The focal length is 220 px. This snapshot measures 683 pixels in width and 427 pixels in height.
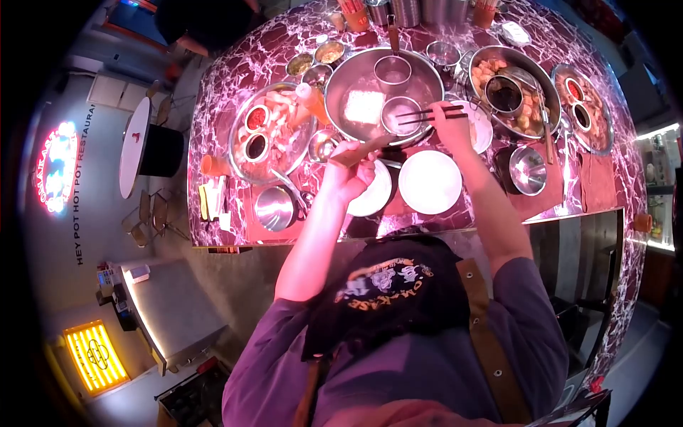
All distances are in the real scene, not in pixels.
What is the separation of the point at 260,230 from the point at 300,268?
46.7cm

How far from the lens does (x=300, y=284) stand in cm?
38.3

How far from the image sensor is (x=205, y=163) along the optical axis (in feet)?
2.366

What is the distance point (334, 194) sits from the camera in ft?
1.281

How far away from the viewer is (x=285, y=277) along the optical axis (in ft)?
1.293

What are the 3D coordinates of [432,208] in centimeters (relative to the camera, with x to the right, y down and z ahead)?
(20.0, -2.4, 57.0)

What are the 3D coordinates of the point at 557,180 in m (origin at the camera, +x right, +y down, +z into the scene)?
(0.705, -0.131, 0.525)

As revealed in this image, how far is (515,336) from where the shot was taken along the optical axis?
6.64 inches

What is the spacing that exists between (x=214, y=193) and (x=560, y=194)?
4.510 ft

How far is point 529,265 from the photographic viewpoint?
0.273m

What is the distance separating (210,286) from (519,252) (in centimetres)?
264.0

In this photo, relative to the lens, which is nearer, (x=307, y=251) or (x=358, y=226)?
(x=307, y=251)

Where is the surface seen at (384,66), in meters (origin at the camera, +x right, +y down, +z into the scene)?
(0.091, -0.535, 0.634)

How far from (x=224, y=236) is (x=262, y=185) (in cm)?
31.8

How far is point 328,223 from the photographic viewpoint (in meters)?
0.395

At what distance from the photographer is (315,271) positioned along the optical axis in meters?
0.390

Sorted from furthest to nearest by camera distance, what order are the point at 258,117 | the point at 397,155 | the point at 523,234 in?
the point at 258,117, the point at 397,155, the point at 523,234

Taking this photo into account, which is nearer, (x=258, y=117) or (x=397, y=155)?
(x=397, y=155)

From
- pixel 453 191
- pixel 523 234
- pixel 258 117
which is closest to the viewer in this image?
pixel 523 234

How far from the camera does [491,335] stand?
184mm

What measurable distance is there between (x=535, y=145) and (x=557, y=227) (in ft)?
3.605

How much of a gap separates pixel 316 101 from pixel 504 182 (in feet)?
2.046
